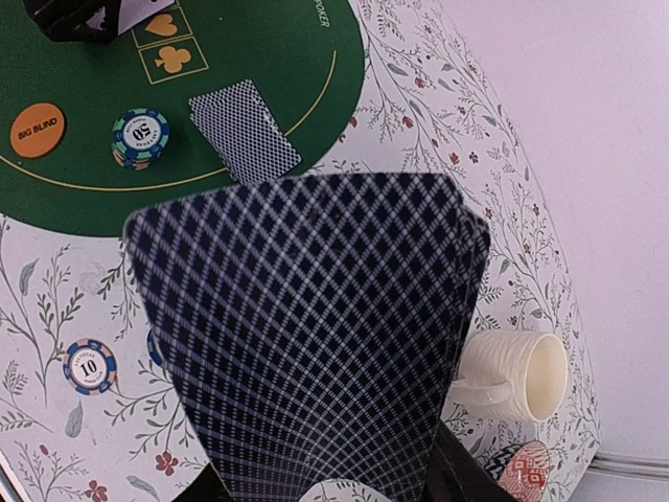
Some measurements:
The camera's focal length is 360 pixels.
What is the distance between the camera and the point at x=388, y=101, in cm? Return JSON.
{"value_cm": 37.1}
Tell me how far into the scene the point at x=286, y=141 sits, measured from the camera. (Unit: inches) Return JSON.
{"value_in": 11.4}
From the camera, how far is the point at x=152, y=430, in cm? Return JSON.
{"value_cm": 20.8}
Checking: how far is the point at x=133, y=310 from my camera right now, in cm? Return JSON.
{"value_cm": 22.1}
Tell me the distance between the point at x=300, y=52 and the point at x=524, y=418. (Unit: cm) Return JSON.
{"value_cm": 42.2}
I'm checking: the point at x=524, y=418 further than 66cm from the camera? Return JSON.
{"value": false}
